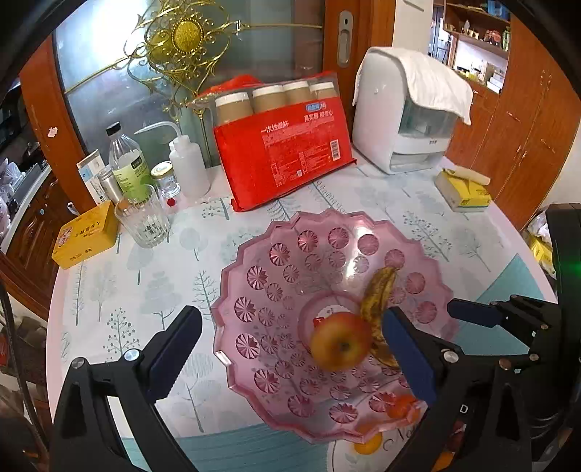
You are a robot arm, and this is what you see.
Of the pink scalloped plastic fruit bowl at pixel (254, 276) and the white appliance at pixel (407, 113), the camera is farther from the white appliance.
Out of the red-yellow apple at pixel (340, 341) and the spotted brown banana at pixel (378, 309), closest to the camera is the red-yellow apple.
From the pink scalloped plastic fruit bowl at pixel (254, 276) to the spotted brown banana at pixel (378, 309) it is 6 in.
